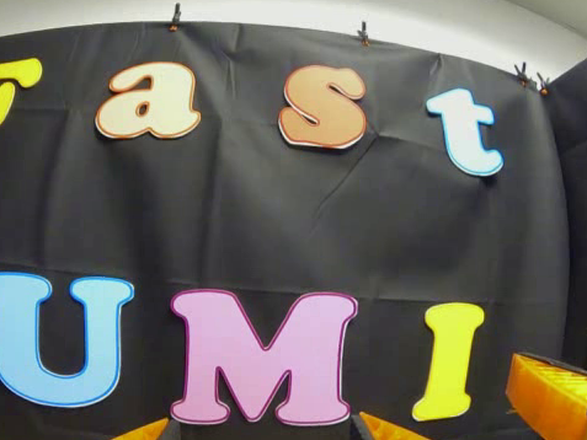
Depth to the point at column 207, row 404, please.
0.617 m
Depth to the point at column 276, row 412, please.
0.639 m
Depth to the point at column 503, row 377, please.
0.742 m
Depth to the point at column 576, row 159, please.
0.877 m
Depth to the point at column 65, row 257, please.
0.646 m
